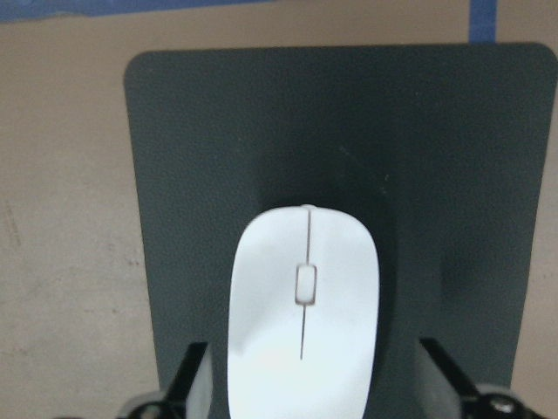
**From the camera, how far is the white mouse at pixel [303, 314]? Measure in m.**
0.158 m

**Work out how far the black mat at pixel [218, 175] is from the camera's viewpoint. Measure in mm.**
165 mm

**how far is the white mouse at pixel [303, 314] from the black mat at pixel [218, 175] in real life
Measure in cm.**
6.5 cm

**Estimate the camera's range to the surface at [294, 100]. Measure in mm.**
157 mm

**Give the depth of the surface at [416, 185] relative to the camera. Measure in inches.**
6.5 in

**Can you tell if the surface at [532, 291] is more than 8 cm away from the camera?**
yes

